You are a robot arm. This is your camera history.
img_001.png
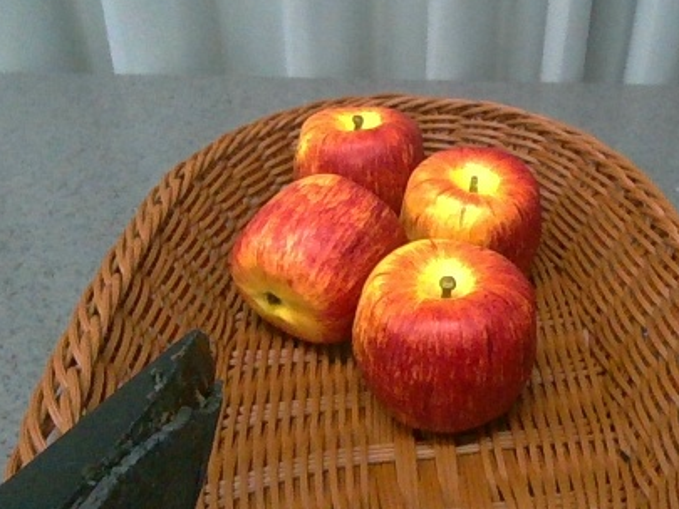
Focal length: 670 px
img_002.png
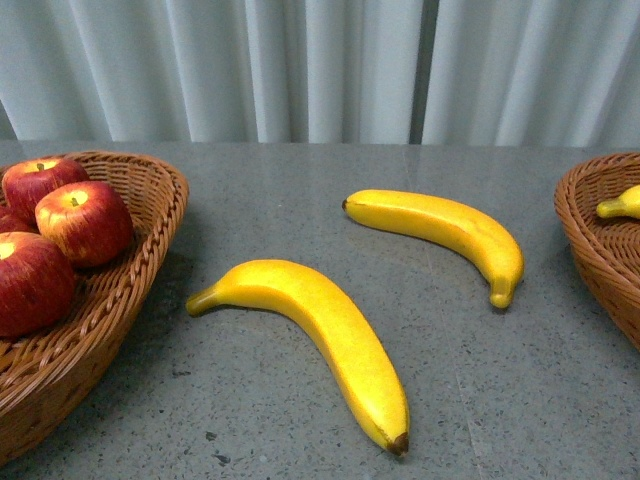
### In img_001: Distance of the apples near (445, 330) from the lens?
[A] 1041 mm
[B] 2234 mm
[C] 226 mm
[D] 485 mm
[C]

